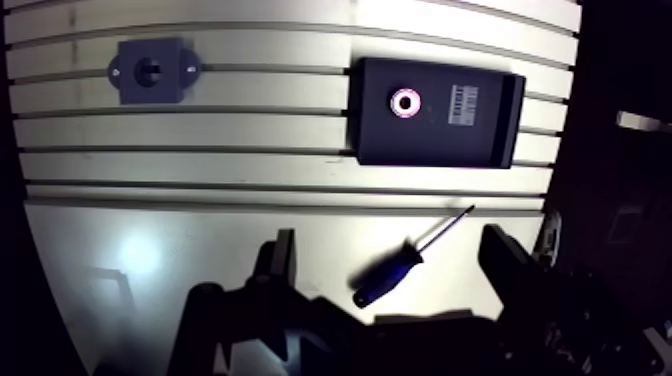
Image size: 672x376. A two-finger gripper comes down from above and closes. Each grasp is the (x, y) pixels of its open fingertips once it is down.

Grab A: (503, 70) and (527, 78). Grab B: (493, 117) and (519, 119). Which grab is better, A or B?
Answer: B

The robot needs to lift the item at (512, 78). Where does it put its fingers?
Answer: [[487, 99], [523, 136]]

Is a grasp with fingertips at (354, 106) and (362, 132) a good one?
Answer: No

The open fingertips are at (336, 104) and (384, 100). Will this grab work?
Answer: Yes

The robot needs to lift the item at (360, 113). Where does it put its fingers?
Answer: [[357, 169], [375, 145]]

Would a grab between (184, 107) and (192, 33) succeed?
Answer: No

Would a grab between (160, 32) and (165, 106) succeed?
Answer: Yes

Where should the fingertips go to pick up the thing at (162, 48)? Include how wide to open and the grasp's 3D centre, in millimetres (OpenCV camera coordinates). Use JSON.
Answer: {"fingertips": [[161, 32], [162, 106]], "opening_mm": 90, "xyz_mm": [-185, -142, 403]}

